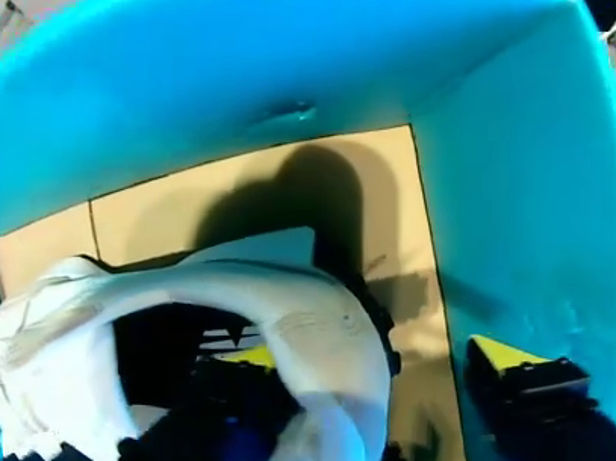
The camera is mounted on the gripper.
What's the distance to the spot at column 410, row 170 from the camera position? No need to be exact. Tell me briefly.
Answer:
That's 0.18 m.
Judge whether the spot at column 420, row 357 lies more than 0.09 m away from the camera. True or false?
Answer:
True
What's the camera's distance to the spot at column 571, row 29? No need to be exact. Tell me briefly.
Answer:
I'd estimate 0.05 m.
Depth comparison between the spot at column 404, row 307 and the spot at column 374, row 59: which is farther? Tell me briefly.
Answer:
the spot at column 404, row 307
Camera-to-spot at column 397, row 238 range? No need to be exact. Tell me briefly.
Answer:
It's 0.18 m away.
